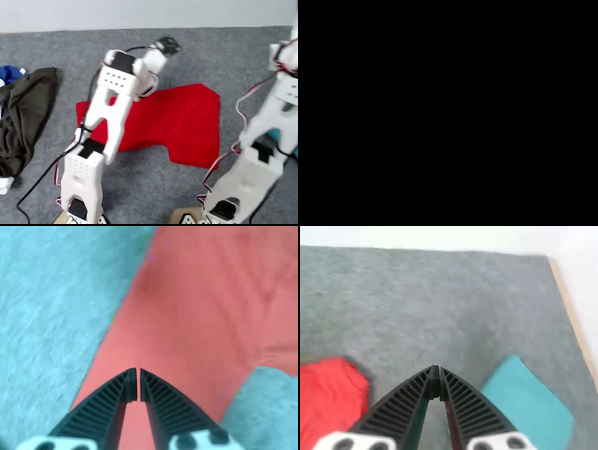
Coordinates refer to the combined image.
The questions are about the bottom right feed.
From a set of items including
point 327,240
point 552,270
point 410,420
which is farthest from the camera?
point 552,270

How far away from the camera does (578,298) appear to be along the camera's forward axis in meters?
0.45

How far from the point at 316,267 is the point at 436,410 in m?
0.30

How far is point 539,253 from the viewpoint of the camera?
1.542 ft

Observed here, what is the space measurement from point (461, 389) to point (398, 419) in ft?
0.12

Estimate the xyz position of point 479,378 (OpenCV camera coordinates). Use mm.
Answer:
(44, 66, 348)

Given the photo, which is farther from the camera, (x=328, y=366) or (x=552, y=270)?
(x=552, y=270)

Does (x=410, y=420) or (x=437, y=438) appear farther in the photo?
(x=437, y=438)

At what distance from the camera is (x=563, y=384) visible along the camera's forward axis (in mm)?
381

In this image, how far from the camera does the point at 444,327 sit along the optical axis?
363mm

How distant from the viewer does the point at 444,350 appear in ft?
1.15

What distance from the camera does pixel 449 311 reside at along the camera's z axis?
0.38m

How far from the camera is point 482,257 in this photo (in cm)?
43.5

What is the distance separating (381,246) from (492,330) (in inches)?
10.07

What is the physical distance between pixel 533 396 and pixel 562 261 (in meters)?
0.32

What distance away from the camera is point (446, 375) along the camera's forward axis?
12.7 centimetres

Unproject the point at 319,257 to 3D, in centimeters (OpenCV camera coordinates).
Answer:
(-22.6, -13.5, 35.4)
